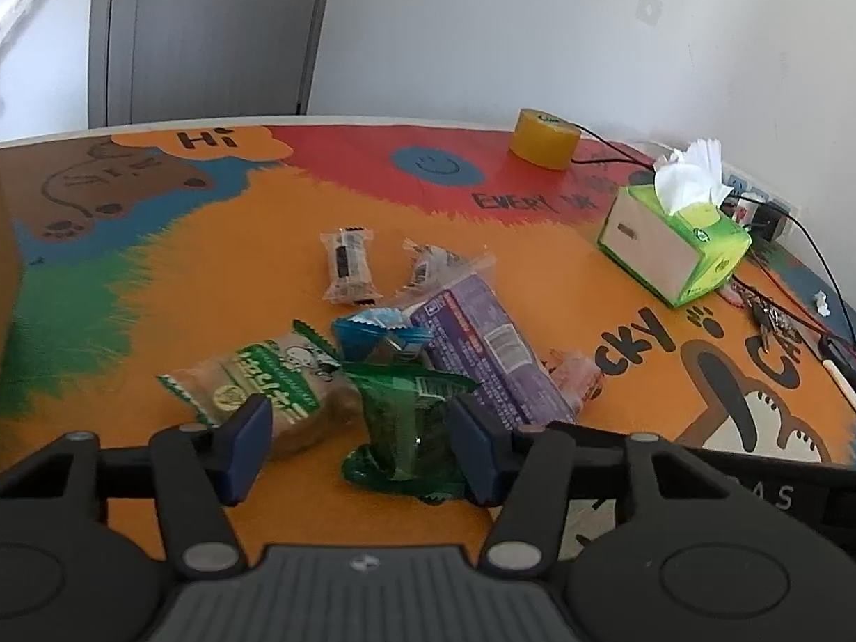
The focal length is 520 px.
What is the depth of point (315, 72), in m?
1.91
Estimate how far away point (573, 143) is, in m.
0.56
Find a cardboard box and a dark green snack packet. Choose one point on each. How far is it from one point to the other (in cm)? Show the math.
Cardboard box: at (683, 255), depth ≈ 34.1 cm
Dark green snack packet: at (404, 456), depth ≈ 18.5 cm
Gap across the image ≈ 24.3 cm
Depth gap = 34.1 - 18.5 = 15.6 cm
Total distance = √(gap across the image² + depth gap²) = √(24.3² + 15.6²) = 28.9 cm
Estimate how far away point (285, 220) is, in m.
0.35
